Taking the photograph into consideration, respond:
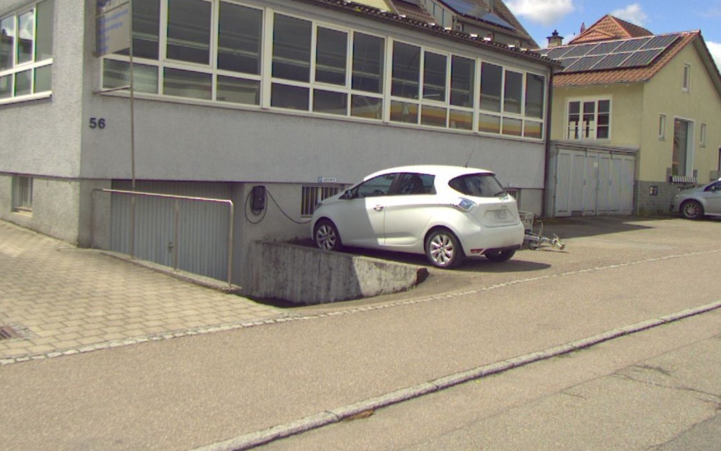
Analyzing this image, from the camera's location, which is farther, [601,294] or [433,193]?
[433,193]

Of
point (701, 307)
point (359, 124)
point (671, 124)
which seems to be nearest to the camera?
point (701, 307)

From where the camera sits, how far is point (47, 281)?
7600 mm

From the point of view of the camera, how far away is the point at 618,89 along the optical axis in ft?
78.5

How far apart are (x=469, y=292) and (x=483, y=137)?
976cm

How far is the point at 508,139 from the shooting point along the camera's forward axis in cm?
1846

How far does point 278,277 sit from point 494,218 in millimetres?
4009

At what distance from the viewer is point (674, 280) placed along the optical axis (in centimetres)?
1051

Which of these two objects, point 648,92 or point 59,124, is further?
point 648,92

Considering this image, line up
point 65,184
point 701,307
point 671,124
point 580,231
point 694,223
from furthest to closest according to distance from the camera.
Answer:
point 671,124
point 694,223
point 580,231
point 65,184
point 701,307

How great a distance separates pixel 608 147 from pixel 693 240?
7.21m

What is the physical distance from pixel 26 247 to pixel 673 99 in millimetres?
22368

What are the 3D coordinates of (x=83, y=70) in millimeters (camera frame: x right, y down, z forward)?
(-4296, -2301, 10073)

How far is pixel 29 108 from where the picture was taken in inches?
461

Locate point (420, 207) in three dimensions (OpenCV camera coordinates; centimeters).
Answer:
(93, -29, 1085)

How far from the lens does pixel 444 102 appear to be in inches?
650

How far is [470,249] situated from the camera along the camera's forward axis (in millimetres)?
10323

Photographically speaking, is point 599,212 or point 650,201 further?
point 650,201

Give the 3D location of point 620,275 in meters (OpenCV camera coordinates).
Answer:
(3.76, 0.68, 10.29)

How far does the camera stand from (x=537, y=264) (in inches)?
439

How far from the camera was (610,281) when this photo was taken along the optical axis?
31.9ft

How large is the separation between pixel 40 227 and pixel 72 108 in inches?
93.7

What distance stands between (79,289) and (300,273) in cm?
486
